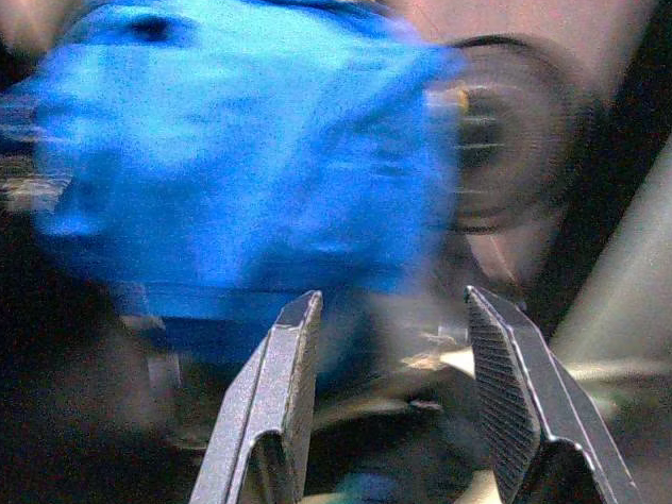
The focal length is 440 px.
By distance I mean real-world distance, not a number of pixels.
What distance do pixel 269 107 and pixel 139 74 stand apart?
0.238ft

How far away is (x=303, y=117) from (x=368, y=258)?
0.087 meters

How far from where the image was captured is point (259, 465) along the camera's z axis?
68 mm

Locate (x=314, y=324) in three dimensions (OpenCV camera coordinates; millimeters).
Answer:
(-5, 16, 98)

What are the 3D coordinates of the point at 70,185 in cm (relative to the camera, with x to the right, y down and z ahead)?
(-13.8, -3.5, 22.8)

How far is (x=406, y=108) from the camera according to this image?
0.874ft

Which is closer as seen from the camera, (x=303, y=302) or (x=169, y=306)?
(x=303, y=302)

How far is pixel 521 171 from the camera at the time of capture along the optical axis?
721 millimetres

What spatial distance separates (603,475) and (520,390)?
1.7 cm

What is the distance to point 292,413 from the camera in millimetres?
74

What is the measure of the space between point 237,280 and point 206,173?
0.057 m

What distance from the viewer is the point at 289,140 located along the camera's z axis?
234 mm

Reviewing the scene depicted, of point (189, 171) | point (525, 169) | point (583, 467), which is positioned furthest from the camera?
point (525, 169)

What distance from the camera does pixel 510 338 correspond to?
0.084 metres

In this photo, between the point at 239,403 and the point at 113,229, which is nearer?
the point at 239,403

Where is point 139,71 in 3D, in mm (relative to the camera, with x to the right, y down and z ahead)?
(-107, -98, 238)

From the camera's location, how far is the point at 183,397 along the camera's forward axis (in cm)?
47.0

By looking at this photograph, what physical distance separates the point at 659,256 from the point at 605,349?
0.795 ft

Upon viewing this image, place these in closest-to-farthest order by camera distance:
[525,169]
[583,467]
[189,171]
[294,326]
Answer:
[583,467] < [294,326] < [189,171] < [525,169]

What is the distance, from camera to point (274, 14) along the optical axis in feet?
0.930

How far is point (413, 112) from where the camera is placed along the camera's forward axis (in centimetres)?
27.0

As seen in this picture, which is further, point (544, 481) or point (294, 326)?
point (294, 326)

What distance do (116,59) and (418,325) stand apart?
42.0 cm
